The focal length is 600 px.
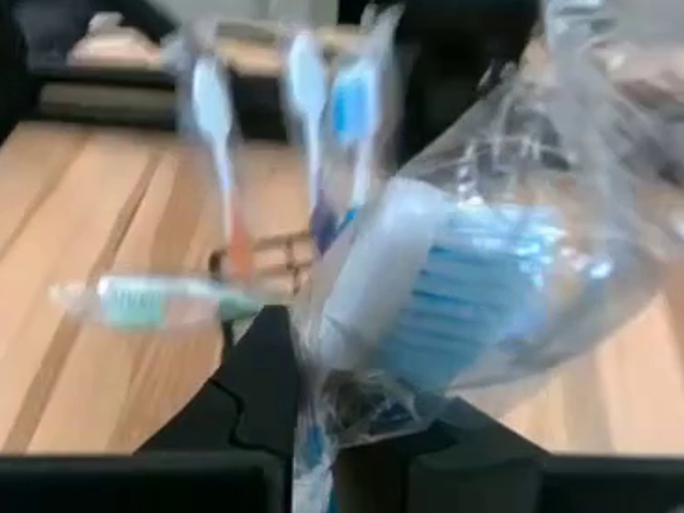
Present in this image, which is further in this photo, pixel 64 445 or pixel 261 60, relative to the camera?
pixel 261 60

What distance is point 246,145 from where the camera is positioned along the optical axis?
482mm

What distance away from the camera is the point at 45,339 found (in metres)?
0.359

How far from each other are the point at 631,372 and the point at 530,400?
0.062 metres

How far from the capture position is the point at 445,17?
38.0 centimetres

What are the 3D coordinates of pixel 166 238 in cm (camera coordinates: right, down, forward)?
(-12.5, -1.2, 41.6)

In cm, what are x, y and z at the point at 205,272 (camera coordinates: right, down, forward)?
(-9.2, 1.1, 39.9)

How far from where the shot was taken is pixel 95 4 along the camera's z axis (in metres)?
0.396

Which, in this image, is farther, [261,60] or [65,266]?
[261,60]

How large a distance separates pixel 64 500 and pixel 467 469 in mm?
33

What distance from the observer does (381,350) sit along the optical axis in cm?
8.1

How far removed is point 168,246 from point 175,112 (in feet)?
0.454

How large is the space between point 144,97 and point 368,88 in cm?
32.7

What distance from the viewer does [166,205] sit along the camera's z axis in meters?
0.436

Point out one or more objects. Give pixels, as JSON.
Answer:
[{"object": "plastic-wrapped toothbrush", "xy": [454, 294]}]

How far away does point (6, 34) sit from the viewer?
0.437 m

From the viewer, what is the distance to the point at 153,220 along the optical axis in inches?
16.78

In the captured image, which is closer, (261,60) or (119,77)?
(119,77)
